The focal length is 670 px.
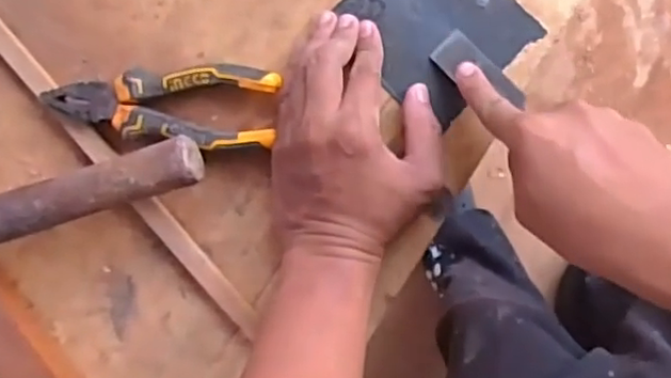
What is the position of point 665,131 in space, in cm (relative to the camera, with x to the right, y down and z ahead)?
(62.1, -10.5, 119.2)

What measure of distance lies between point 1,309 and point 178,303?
116 mm

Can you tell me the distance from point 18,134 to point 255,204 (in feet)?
0.564

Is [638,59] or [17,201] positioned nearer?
[17,201]

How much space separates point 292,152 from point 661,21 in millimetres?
1027

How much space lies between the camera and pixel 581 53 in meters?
1.213

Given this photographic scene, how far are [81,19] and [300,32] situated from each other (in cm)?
15.6

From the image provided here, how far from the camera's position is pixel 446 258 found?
3.848 ft

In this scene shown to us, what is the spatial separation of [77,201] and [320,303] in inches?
6.94

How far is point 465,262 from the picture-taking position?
1096 millimetres

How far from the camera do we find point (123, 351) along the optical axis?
0.497 m

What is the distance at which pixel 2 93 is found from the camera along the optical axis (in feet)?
1.624

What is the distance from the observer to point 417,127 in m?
0.420

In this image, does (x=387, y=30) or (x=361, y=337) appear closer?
(x=361, y=337)

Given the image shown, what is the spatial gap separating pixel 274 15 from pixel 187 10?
6.0 cm

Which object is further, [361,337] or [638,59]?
[638,59]

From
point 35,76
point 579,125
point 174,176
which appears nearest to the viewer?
point 579,125

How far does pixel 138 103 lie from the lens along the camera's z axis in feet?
1.509

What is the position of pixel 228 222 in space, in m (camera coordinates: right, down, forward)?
(-0.070, 0.021, 0.475)

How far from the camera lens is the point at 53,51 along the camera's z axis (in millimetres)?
488

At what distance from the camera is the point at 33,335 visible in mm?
496

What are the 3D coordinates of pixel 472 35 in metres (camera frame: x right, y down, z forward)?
(0.091, -0.102, 0.430)

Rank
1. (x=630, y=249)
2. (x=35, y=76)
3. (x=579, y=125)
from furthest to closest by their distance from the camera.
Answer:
(x=35, y=76), (x=579, y=125), (x=630, y=249)
